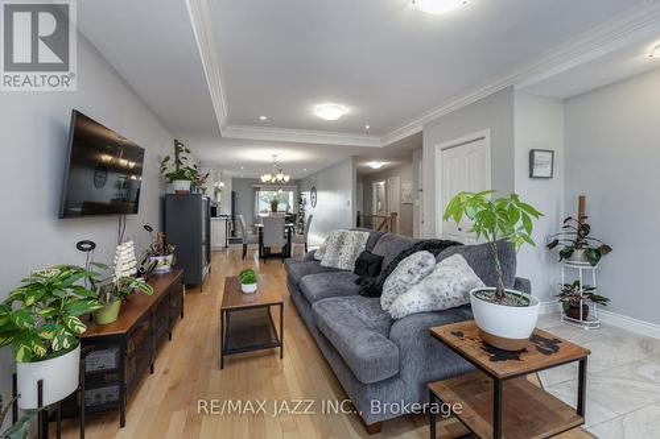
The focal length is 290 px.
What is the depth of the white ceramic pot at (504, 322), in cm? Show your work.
Opposite edges: (471, 307), (539, 307)
True size ≈ 29.1 cm
Apparent size = 539 - 471 = 68 px
Distance = focal length × true size / apparent size = 290 × 29.1 / 68 = 124.1 cm
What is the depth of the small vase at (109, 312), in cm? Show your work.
Opposite edges: (93, 317), (120, 308)
True size ≈ 16.7 cm
Apparent size = √((120 - 93)² + (317 - 308)²) = 28 px
Distance = focal length × true size / apparent size = 290 × 16.7 / 28 = 173.0 cm
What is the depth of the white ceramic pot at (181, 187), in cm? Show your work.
Opposite edges: (172, 184), (191, 184)
True size ≈ 27.2 cm
Apparent size = 191 - 172 = 19 px
Distance = focal length × true size / apparent size = 290 × 27.2 / 19 = 415.2 cm
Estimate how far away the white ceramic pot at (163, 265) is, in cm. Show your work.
Opposite edges: (150, 262), (172, 262)
True size ≈ 23.5 cm
Apparent size = 172 - 150 = 22 px
Distance = focal length × true size / apparent size = 290 × 23.5 / 22 = 309.8 cm
